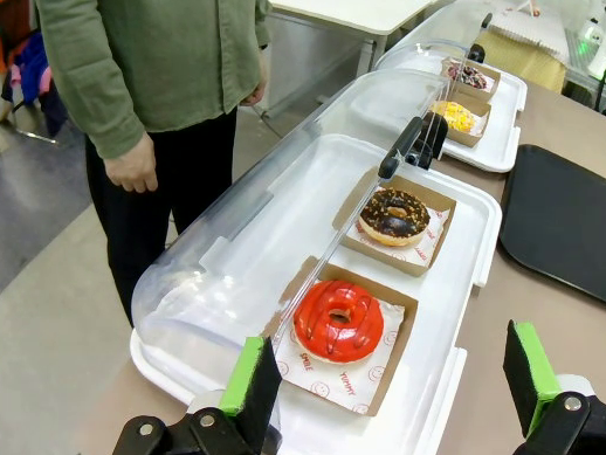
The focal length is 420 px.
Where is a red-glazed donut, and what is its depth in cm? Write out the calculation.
Pixel: (338, 319)
Edge pixels: (301, 303), (378, 342)
Size in the image = √((378 − 301)² + (342 − 303)²) = 86 px
True size ≈ 8.8 cm
Depth = focal length × true size / size in the image = 420 × 8.8 / 86 = 43.0 cm
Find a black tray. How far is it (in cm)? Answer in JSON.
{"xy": [566, 228], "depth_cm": 63.7}
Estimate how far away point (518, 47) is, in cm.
165.5
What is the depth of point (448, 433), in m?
0.38
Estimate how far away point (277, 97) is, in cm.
227.5
